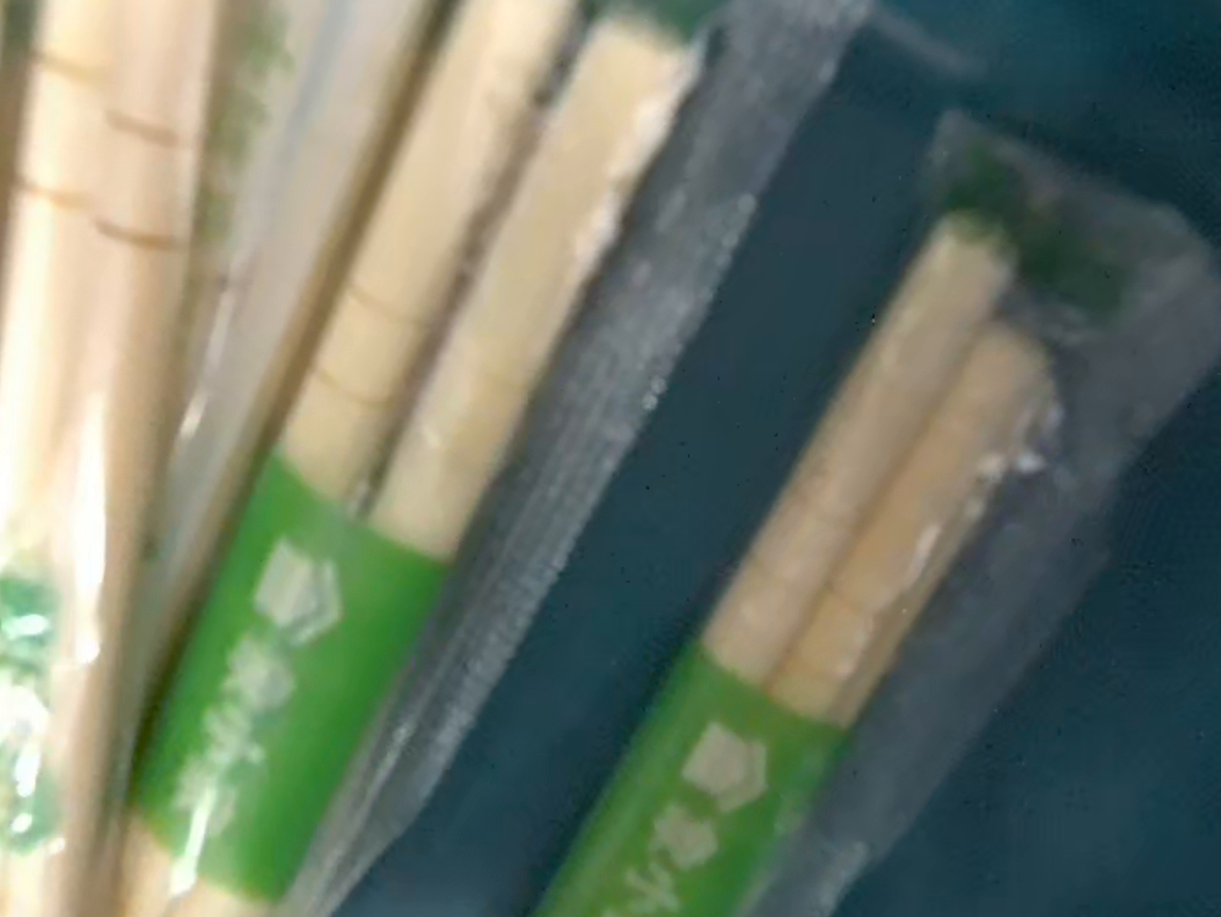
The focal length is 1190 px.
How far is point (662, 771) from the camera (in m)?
0.079
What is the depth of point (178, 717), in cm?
7.2
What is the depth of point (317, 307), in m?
0.067
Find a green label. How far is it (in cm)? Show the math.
Pixel: (723, 766)
Endpoints: (603, 799), (756, 885)
Apparent size = √((756 − 603)² + (885 − 799)²) = 176 px
Real size ≈ 1.2 cm
Depth = focal length × real size / apparent size = 1190 × 1.2 / 176 = 8.1 cm
